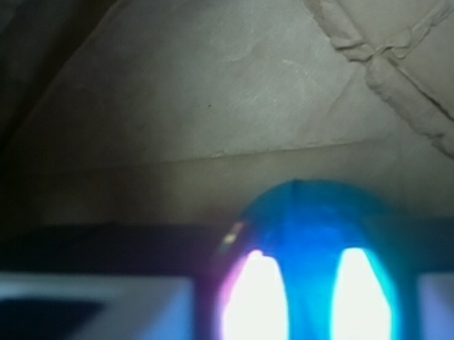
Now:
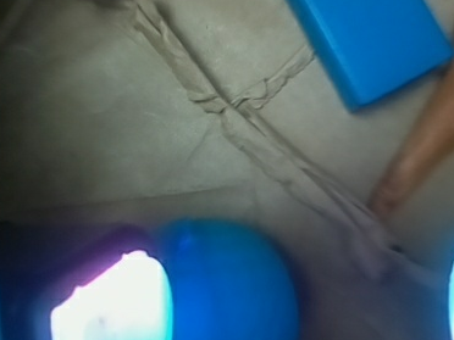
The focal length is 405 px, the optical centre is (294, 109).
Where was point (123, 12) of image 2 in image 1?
out of view
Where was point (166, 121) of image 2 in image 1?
[306, 70]
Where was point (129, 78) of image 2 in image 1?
[268, 24]
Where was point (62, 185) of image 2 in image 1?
[198, 137]
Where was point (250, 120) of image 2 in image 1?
[399, 68]
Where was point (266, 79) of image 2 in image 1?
[410, 27]
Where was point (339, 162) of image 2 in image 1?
out of view
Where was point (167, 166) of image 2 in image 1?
[308, 117]
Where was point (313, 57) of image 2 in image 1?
out of view
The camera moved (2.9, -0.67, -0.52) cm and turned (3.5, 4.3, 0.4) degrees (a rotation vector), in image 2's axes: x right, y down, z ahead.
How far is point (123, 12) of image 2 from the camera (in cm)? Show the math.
Match in image 1: out of view, so can't triangulate
Depth by eye ~ 10.4 cm
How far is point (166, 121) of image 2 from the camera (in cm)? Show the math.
Match in image 1: (306, 70)
Lens distortion: small
Corrected for the turn = (306, 70) rotated by (-3.5, -4.3, -0.4) degrees = (275, 95)
Parallax in x = 275 - 166 = 109 px
Pixels from centre = 275 - 294 = -19 px
Depth = (focal length * move right - pixels from centre * move ahead) / parallax = (405 * 2.9 - (-19) * (-0.52)) / 109 = (1174.5 - 9.88) / 109 = 1164.62 / 109 = 10.7 cm
